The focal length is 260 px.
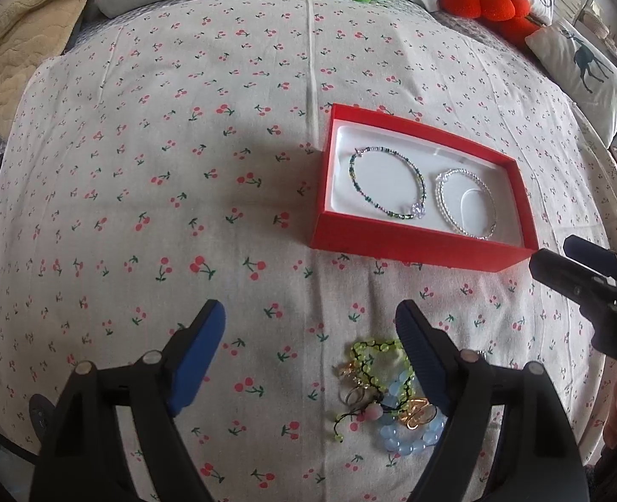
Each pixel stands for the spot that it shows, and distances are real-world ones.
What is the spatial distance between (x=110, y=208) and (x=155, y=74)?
0.192 meters

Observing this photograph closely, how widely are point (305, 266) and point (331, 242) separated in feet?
0.085

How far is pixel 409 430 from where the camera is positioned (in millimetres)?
150

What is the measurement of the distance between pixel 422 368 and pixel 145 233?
0.646 feet

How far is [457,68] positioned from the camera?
27.6 cm

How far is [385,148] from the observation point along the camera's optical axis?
0.182m

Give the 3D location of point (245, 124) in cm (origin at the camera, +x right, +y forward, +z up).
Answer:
(-5.7, 21.3, 11.4)

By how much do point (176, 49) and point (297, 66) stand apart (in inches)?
6.62

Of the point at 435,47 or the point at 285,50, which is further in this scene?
the point at 435,47

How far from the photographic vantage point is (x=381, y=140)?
0.598ft

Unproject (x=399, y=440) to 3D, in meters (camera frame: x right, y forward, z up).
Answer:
(0.066, 0.146, -0.140)

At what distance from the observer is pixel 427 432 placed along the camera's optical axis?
0.148 metres

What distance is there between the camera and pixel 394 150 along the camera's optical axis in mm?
183

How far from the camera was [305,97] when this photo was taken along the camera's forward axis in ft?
0.757

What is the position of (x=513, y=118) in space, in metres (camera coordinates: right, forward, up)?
(0.335, 0.286, 0.209)

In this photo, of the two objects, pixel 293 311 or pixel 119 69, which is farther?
pixel 119 69

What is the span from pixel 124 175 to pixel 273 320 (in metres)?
0.187

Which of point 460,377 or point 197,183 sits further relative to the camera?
point 197,183

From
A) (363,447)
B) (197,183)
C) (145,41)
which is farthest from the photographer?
(145,41)

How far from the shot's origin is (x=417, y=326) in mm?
92

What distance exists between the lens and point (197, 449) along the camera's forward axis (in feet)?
0.430

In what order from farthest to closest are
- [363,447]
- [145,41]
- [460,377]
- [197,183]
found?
[145,41]
[197,183]
[363,447]
[460,377]

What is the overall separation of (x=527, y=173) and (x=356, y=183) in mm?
274
